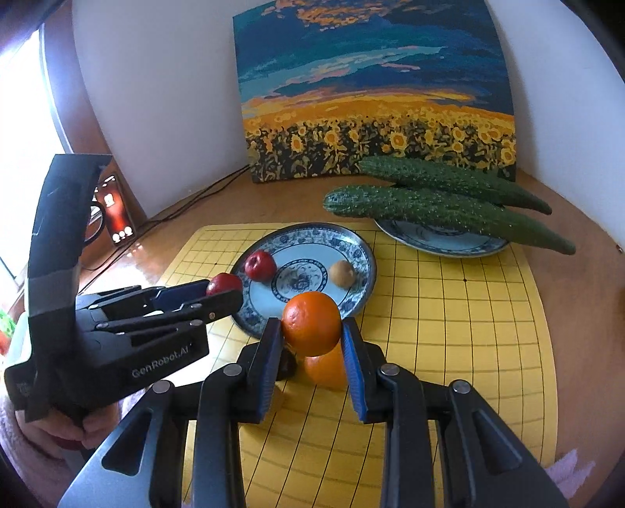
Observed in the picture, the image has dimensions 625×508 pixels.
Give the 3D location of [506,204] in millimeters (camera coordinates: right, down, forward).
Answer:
(232, -69, 212)

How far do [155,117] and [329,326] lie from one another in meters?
0.55

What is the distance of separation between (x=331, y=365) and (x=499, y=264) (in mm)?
199

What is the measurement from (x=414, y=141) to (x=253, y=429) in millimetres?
419

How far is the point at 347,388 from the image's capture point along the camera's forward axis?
155 mm

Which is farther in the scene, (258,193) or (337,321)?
(258,193)

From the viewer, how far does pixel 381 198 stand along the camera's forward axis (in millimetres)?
220

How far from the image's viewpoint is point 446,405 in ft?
0.20

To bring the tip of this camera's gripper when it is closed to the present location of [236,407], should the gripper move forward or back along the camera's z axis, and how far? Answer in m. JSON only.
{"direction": "back", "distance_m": 0.065}

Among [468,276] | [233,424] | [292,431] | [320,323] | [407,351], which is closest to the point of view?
[233,424]

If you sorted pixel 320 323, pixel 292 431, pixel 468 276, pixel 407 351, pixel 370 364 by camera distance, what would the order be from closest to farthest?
pixel 370 364 → pixel 320 323 → pixel 292 431 → pixel 407 351 → pixel 468 276

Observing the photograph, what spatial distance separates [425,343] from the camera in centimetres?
16.5

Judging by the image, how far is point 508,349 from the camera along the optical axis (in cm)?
13.7

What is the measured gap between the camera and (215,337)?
0.21m

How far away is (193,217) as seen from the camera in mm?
413

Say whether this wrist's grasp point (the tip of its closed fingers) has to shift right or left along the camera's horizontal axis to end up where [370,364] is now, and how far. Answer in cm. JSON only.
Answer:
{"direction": "right", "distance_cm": 2.0}

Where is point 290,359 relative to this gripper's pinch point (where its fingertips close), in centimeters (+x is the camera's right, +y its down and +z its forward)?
(-1.7, 3.3, 3.3)

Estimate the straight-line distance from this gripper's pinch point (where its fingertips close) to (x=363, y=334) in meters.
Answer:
0.07

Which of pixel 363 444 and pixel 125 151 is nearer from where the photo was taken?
pixel 363 444

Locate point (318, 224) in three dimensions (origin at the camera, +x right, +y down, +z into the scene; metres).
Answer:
(0.006, -0.043, 0.272)

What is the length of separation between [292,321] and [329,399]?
0.273 ft

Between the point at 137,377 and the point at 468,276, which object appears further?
the point at 468,276

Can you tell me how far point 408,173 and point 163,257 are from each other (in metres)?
0.39

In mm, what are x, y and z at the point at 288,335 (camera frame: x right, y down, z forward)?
(-12, 36, 113)

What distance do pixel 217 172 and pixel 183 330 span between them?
1.606 feet

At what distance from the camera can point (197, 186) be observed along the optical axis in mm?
501

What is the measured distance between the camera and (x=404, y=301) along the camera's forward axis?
19.6 centimetres
